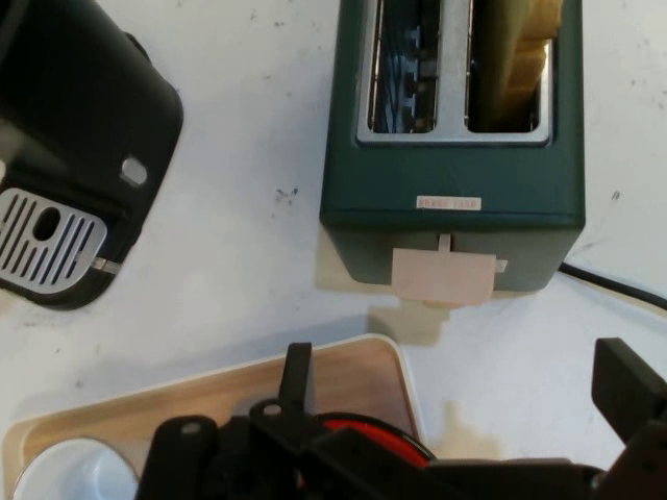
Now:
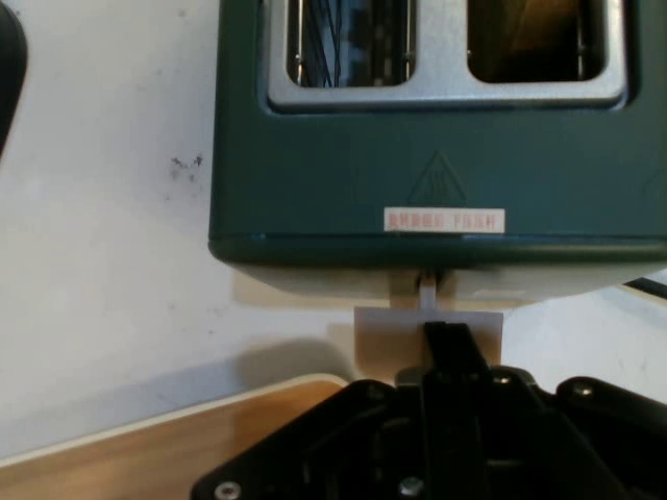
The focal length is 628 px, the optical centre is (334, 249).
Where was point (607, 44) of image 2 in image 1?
[540, 113]
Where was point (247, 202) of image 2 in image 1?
[342, 192]
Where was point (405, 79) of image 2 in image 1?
[431, 130]
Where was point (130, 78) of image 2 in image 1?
[252, 136]
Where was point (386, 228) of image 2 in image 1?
[417, 207]
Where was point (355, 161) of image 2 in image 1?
[402, 172]
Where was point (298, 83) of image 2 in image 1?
[372, 131]
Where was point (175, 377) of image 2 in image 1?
[272, 338]
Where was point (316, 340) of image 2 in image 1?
[371, 316]
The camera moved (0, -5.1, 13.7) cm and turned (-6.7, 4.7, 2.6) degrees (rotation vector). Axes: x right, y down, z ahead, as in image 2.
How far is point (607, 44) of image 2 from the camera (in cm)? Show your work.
In image 1: (540, 113)
Lens distortion: small
Corrected for the turn = (540, 113) rotated by (6.7, -4.7, -2.6) degrees = (482, 30)
Shift in x = 482 - 607 = -125 px
Pixels from centre = 482 - 334 = 148 px
Depth = (focal length * move right - pixels from centre * move ahead) / shift = (628 * 0 - 148 * 13.7) / (-125) = (0 - 2027.6) / (-125) = -2027.6 / (-125) = 16.2 cm
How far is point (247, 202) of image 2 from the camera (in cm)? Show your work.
In image 1: (342, 192)
Lens distortion: small
Corrected for the turn = (342, 192) rotated by (6.7, -4.7, -2.6) degrees = (286, 117)
Shift in y = 117 - 202 = -85 px
Pixels from centre = 117 - 249 = -132 px
Depth = (focal length * move down - pixels from centre * move ahead) / shift = (628 * (-5.1) - (-132) * 13.7) / (-85) = (-3202.8 - (-1808.4)) / (-85) = -1394.4 / (-85) = 16.4 cm
